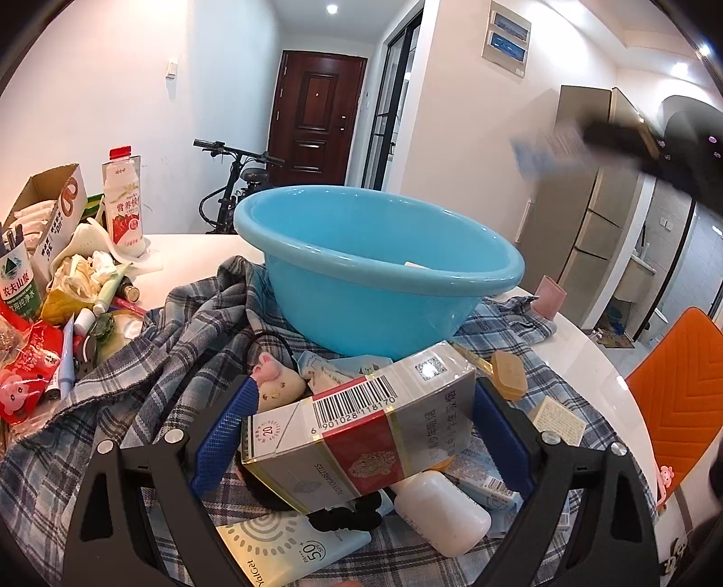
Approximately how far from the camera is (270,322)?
263 millimetres

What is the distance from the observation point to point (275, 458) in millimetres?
78

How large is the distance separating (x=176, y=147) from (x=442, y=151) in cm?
144.0

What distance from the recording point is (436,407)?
0.09 meters

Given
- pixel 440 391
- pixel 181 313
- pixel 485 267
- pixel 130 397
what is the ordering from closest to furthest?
1. pixel 440 391
2. pixel 130 397
3. pixel 181 313
4. pixel 485 267

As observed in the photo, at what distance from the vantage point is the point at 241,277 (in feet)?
0.91

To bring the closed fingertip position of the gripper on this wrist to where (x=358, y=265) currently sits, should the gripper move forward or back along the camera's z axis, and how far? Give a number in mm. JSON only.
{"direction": "forward", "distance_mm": 25}

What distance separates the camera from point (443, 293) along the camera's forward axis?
0.16 meters

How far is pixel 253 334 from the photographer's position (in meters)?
0.24

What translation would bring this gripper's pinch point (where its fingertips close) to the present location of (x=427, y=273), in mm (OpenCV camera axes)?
(40, -51, 28)

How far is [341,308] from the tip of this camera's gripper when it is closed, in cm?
8.1

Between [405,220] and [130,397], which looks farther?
[405,220]

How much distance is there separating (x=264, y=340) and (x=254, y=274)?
8.2 cm

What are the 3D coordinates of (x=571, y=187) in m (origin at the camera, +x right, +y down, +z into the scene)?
(1.258, -0.681, 1.189)

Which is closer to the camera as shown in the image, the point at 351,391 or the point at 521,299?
the point at 351,391

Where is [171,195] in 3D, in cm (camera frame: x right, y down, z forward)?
(-98.2, -55.3, 111.9)

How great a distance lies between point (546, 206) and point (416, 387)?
188.7 centimetres

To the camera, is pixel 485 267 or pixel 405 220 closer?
pixel 485 267

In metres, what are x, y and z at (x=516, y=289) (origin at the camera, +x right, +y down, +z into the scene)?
(0.312, -0.025, 0.490)

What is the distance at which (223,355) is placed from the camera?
0.666 ft

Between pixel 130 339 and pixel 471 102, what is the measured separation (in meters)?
1.74

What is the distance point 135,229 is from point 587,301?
2.28 meters

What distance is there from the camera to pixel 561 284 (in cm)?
134.0

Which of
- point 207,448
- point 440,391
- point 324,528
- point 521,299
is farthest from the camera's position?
point 521,299

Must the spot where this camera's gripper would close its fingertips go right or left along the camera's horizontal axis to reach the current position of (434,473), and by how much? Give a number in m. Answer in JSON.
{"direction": "right", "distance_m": 0.047}

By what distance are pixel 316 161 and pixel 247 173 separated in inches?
95.61

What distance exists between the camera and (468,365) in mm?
91
